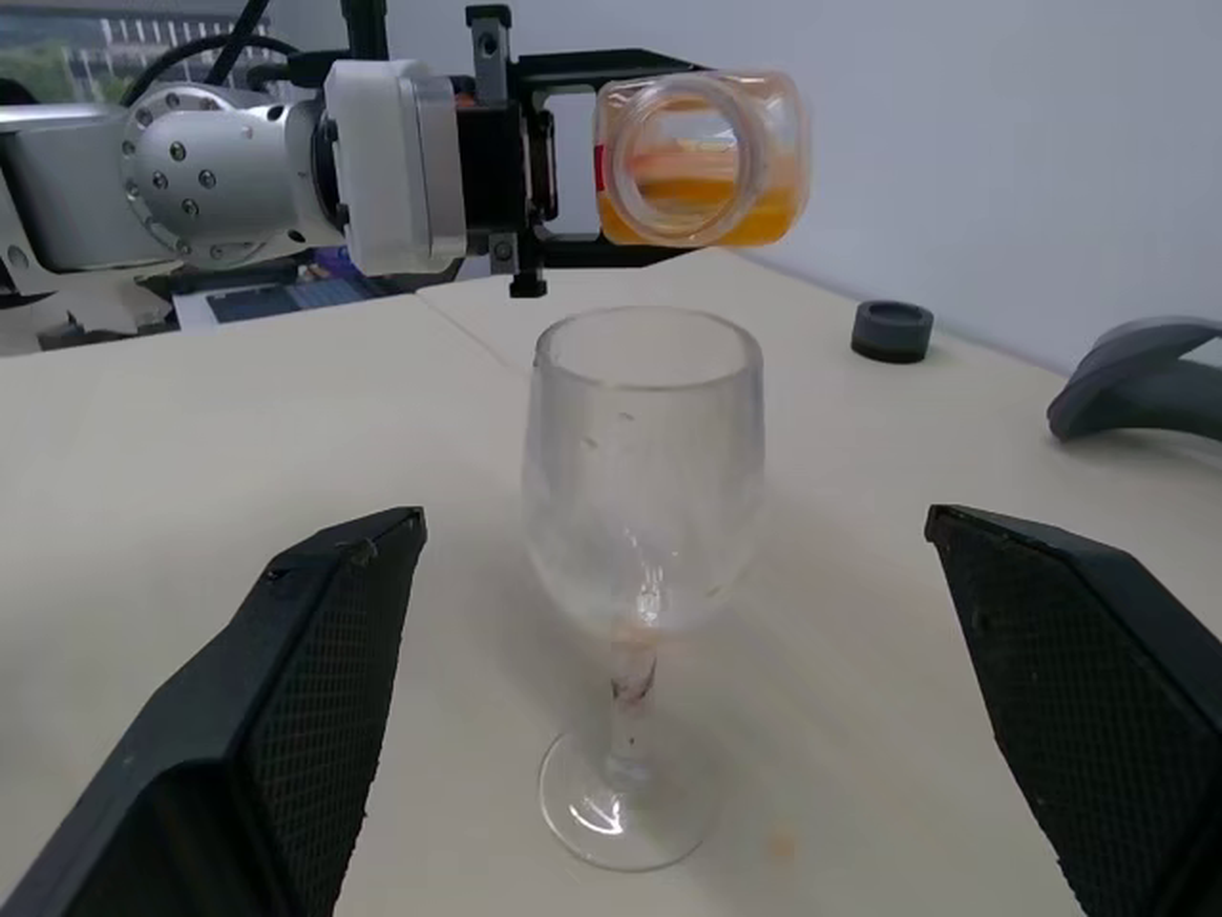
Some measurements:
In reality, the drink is 2.1 in wide.
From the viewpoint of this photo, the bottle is 7.3 in away.
